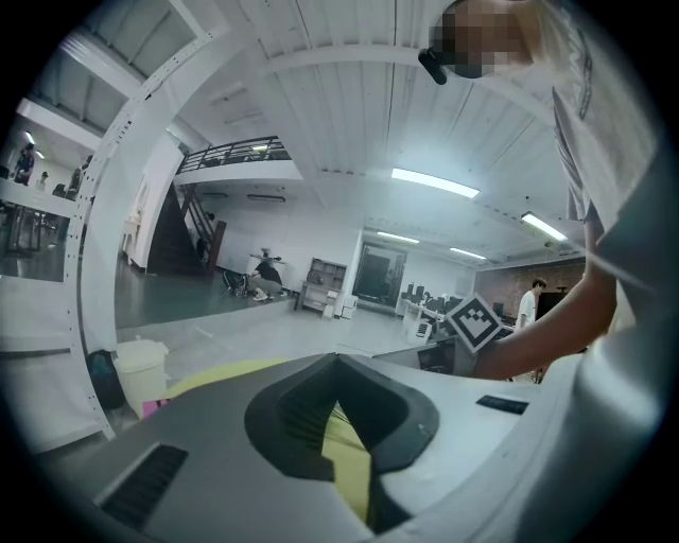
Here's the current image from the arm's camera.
[request] Checking: how far is the point at (192, 250) from my camera right now? (in meters) Answer in JSON.
[reply] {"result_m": 2.90}
[request] Checking: how far is the point at (455, 258) from my camera right now? (in meters) Answer in JSON.
[reply] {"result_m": 5.73}
[request] Checking: how far is the point at (467, 340) from my camera right now? (in meters) Answer in JSON.
[reply] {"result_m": 0.16}
[request] Checking: how far is the point at (313, 243) from my camera right now? (in meters) Answer in JSON.
[reply] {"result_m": 4.02}
[request] Checking: how far is the point at (310, 210) from my camera right now? (in meters) Answer in JSON.
[reply] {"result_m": 4.10}
[request] Checking: how far is the point at (211, 162) from my camera right now? (in meters) Answer in JSON.
[reply] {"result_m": 3.86}
[request] What's the 3D distance the point at (192, 250) to the point at (310, 210)? (in meters) Answer in JSON.
[reply] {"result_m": 3.09}
[request] The point at (467, 340) from the point at (313, 243), distance? (in meters) Answer in JSON.
[reply] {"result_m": 4.02}
